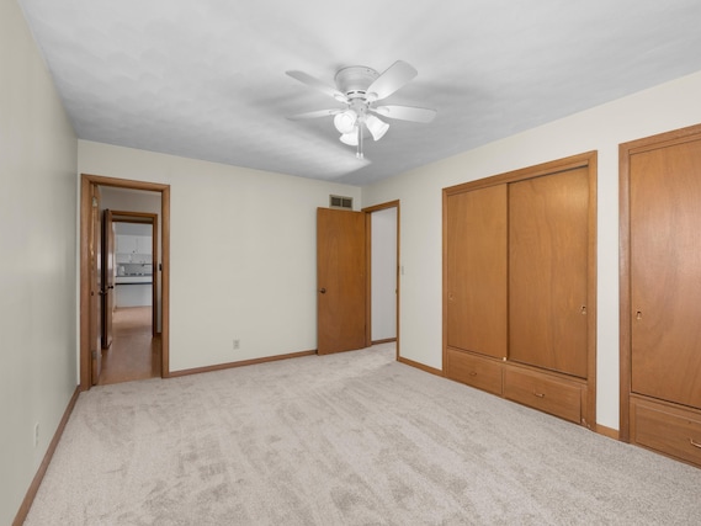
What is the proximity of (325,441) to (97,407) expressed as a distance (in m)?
2.15

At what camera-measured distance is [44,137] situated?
7.51 ft

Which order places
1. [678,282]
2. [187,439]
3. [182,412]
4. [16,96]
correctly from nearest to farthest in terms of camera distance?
1. [16,96]
2. [678,282]
3. [187,439]
4. [182,412]

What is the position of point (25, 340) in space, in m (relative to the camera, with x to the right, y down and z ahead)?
(-1.66, 0.40, 1.90)

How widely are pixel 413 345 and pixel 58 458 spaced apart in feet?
11.1

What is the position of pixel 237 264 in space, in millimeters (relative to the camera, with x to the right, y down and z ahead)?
(-1408, 17, 4487)

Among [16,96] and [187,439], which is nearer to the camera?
[16,96]

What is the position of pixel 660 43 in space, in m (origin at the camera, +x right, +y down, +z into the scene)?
(1.72, -1.21, 1.85)

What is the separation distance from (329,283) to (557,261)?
301cm

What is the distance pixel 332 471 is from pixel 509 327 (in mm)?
2131

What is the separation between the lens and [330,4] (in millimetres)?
1658

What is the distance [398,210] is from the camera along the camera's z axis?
15.4 feet

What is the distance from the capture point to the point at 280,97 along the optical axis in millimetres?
2615

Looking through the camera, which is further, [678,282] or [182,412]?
[182,412]

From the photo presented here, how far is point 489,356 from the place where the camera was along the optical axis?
11.4 feet

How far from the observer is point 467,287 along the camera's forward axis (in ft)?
12.2

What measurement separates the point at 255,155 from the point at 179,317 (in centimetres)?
203

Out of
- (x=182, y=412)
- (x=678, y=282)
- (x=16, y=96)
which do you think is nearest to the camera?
(x=16, y=96)

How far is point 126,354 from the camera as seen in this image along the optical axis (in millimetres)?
5070

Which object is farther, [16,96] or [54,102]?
[54,102]

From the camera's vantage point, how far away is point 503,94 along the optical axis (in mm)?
2463

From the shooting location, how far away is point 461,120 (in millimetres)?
2920

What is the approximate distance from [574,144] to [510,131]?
58 centimetres
